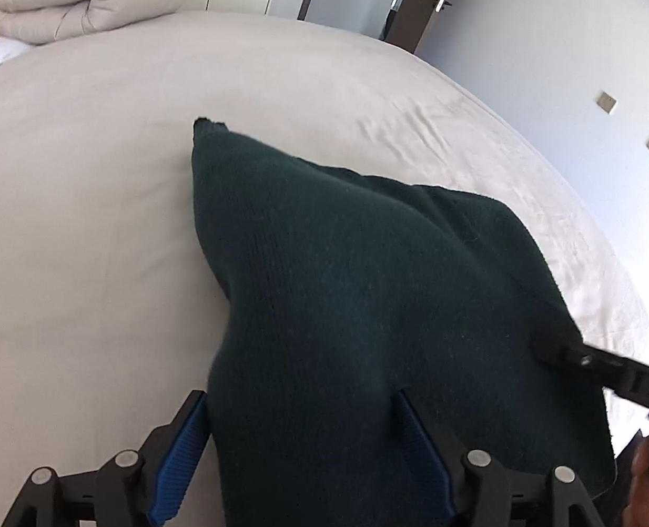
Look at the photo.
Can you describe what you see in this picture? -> A dark green piece of fabric is on a bed with a cream-white sheet, with black gripper fingers around its near edge and a pale wall behind.
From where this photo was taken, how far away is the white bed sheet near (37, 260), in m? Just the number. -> 0.148
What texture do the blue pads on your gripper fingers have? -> They have a finely ridged texture.
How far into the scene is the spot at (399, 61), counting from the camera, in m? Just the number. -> 0.901
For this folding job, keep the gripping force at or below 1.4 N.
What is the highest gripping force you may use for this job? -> The highest gripping force allowed is 1.4 N.
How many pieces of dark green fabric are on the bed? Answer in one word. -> One
